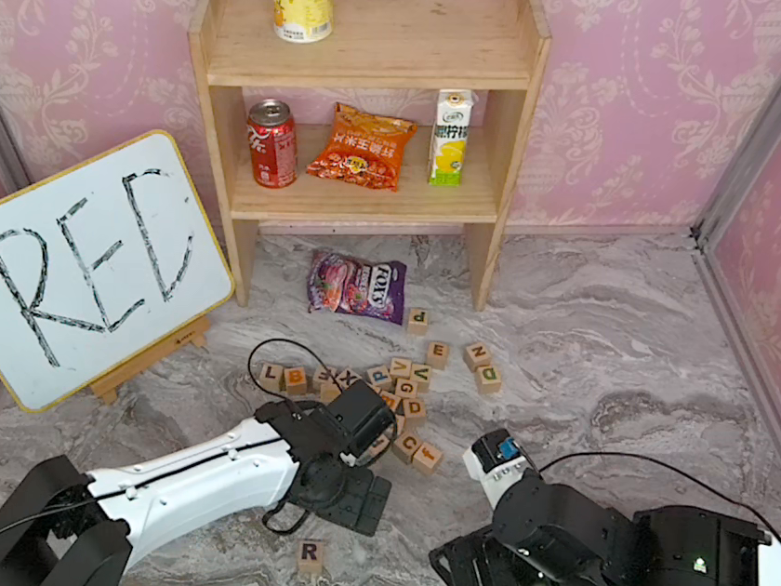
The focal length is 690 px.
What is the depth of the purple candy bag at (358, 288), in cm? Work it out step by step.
Physical size ≈ 16.4 cm
Edge pixels: (309, 281), (407, 294)
Size in pixels = √((407 - 309)² + (294 - 281)²) = 99 px
Depth = focal length × physical size / size in pixels = 690 × 16.4 / 99 = 114.3 cm
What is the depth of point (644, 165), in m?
1.159
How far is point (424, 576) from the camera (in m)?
0.855
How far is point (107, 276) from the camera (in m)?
0.949
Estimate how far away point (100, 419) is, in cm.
99.8
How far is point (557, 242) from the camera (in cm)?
121.7
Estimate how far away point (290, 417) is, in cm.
63.7
